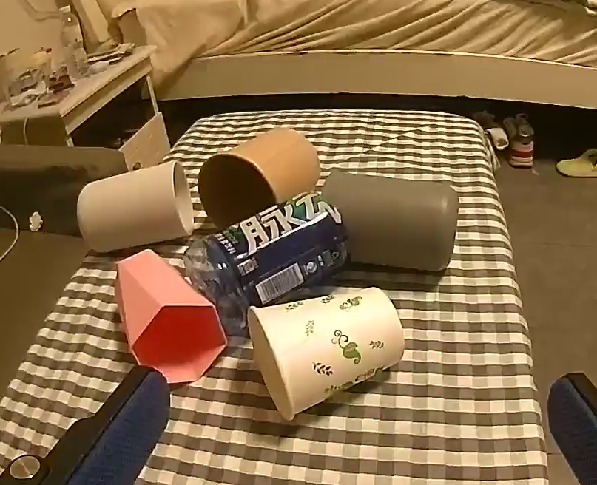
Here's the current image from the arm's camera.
Prompt: Quick one: depth of the point at [347, 347]?
Response: Estimated at 251 mm.

Prompt: Please verify whether the lens is less than 800 mm from the point at [328, 287].
Response: yes

Prompt: What's the depth to the point at [99, 362]?
Response: Approximately 323 mm.

Prompt: Determine the distance from the point at [106, 112] to the point at [328, 287].
Response: Roughly 1279 mm in a straight line.

Prompt: What's the additional depth of the point at [481, 195] compared with the point at [244, 289]?
Response: My estimate is 127 mm.

Prompt: I'd like the distance from the camera to the point at [106, 112].
Response: Somewhere near 1357 mm.

Prompt: depth of the point at [524, 214]
Response: 1188 mm or so.

